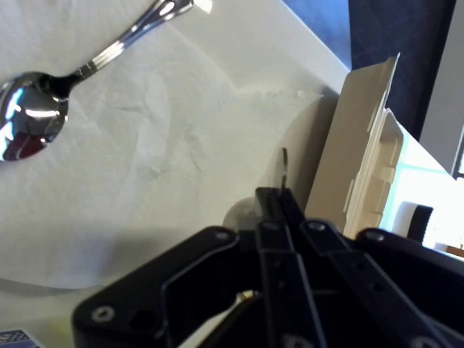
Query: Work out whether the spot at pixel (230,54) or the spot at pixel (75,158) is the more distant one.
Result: The spot at pixel (230,54).
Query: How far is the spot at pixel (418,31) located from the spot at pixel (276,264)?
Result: 427.2 cm.
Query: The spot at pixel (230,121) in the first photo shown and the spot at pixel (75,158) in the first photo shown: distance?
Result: 13.9 cm.
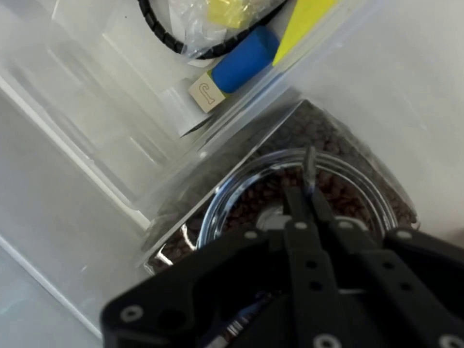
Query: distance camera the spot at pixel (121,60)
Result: 40.0 cm.
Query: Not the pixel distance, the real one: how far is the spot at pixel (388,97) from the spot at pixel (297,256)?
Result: 23.5 cm.
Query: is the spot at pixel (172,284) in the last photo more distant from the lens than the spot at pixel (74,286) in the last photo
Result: No.
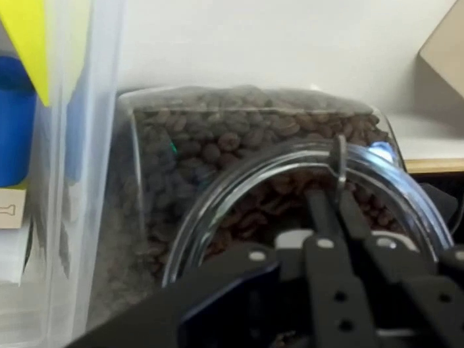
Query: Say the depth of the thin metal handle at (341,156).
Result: 18.4 cm.
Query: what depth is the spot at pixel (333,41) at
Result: 28.6 cm.
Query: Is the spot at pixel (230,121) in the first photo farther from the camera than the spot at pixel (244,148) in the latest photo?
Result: Yes.
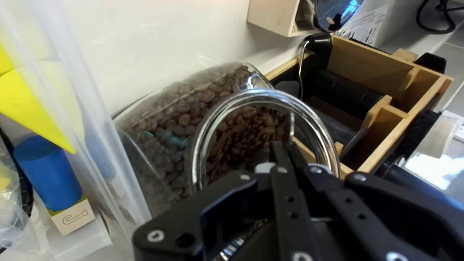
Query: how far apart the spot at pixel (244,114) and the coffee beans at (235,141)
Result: 2.3 cm.
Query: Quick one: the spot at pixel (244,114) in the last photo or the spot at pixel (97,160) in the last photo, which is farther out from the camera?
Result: The spot at pixel (244,114) in the last photo.
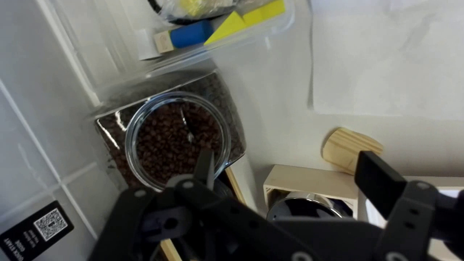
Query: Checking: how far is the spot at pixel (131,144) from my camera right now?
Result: 29.7 cm.
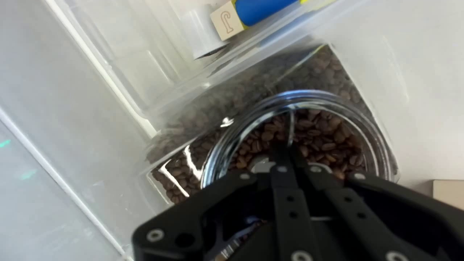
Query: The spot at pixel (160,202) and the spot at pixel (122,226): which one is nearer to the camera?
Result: The spot at pixel (160,202).
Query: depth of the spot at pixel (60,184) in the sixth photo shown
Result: 25.3 cm.
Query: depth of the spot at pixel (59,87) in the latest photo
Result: 27.1 cm.
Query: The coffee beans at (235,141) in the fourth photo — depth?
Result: 21.7 cm.
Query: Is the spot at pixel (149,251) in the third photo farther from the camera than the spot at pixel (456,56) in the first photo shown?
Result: No.
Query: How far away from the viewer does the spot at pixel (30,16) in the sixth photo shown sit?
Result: 26.7 cm.
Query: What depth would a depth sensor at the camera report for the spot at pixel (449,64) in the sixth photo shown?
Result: 22.0 cm.
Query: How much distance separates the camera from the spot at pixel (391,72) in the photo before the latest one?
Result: 32.1 cm.
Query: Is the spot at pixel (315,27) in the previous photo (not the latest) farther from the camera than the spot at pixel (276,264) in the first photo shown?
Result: Yes.
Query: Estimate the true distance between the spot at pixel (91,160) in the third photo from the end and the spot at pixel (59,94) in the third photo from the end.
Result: 4.8 cm.
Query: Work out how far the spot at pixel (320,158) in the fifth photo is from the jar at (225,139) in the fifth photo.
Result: 16.6 cm.
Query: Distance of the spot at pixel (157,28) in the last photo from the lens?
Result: 35.0 cm.
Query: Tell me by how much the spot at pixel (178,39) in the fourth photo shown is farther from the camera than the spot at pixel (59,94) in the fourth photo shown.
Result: 8.6 cm.
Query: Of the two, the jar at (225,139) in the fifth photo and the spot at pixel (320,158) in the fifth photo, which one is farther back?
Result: The spot at pixel (320,158) in the fifth photo.
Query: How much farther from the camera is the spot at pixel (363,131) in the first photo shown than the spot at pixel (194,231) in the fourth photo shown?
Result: 27.7 cm.
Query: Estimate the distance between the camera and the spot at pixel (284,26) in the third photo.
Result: 27.1 cm.
